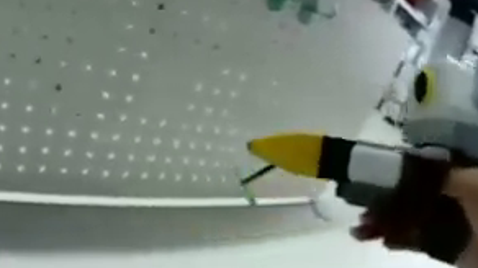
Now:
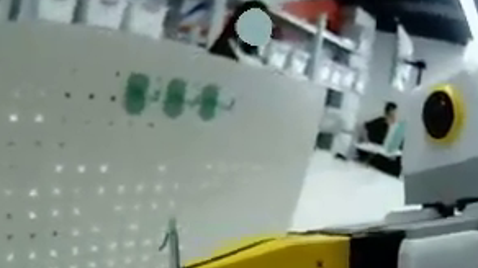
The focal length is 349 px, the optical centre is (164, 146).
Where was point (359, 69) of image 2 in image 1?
[424, 45]
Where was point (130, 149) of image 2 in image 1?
[226, 29]
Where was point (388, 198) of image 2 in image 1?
hidden
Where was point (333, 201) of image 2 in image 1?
hidden
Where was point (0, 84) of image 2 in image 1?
out of view
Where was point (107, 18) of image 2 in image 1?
out of view
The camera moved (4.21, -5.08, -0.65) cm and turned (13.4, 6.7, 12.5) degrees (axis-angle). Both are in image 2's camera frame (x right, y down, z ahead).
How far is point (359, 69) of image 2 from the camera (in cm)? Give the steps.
In image 1: (424, 45)
Lens distortion: too large to triangulate
Depth by eye: about 418.1 cm
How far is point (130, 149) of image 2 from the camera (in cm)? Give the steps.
In image 1: (226, 29)
Lens distortion: too large to triangulate
Depth by eye: about 38.8 cm
